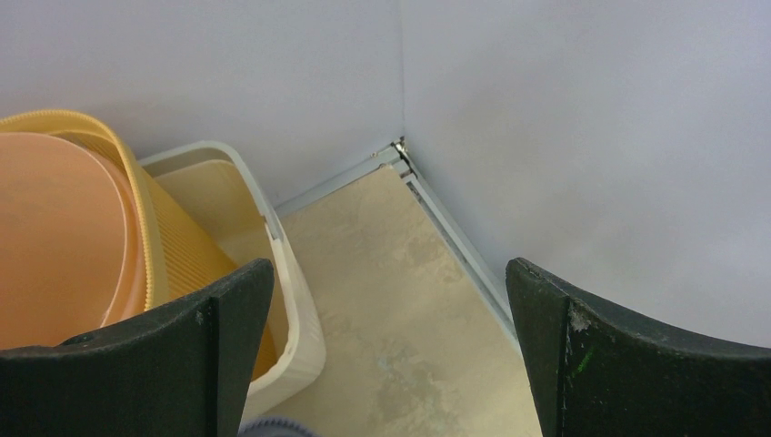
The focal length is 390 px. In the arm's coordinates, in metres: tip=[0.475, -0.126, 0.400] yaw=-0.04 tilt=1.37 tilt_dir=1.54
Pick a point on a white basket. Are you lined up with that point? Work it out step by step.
White basket: at (292, 301)
Going straight down, the gripper lands at: (412, 377)
Offset right in the picture: about -0.096 m
Offset up in the picture: about 0.039 m
Picture right, in the arm's axes = (cos(yaw), sin(yaw)) = (cos(-0.04), sin(-0.04)) = (0.999, -0.040)
Picture up, in the arm's axes = (-sin(yaw), cos(yaw)) = (0.040, 0.999)
Move = offset right * picture right + offset up * picture up = -0.096 * (0.999, -0.040) + 0.039 * (0.040, 0.999) = (-0.094, 0.043) m
Goal = tip + move = (0.475, -0.126) + (-0.094, 0.043) = (0.381, -0.083) m
Distance to move = sqrt((-0.094)^2 + 0.043^2) = 0.103 m
Lined up (within 0.02 m)? 0.103 >= 0.02, so no
